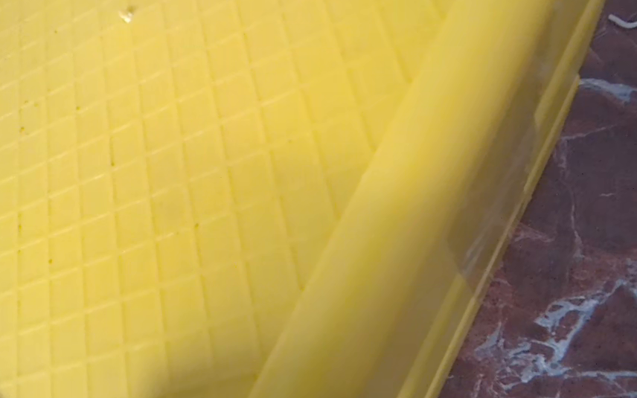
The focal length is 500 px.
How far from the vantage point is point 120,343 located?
0.334 feet

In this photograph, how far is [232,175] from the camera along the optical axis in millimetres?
105

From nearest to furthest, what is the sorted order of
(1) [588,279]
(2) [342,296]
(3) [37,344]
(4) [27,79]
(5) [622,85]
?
(2) [342,296]
(3) [37,344]
(4) [27,79]
(1) [588,279]
(5) [622,85]

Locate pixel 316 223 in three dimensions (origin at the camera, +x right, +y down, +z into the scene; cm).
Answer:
(-0.1, 0.4, 9.8)

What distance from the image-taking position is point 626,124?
306 millimetres

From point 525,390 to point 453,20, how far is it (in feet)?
0.792

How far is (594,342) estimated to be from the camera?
28.3 centimetres

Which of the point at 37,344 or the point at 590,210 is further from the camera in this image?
the point at 590,210

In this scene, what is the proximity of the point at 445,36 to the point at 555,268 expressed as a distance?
0.780 feet

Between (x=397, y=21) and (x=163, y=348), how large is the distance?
0.253ft

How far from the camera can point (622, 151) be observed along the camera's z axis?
30.3 cm

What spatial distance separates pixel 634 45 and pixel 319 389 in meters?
0.314

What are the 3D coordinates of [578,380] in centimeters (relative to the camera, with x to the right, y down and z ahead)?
(12.5, 8.3, 28.1)

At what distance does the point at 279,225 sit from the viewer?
0.100 meters

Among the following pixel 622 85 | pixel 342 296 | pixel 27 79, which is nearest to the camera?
pixel 342 296

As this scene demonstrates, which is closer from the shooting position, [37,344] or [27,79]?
[37,344]

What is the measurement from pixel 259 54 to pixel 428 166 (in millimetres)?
46

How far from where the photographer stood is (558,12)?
0.318 ft

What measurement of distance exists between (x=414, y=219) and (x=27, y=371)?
90 millimetres

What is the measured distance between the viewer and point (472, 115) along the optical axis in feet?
0.295

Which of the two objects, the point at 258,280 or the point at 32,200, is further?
the point at 32,200

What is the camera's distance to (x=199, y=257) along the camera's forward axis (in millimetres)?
102

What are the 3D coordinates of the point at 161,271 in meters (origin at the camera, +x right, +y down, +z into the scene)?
(-0.034, 0.014, 0.104)
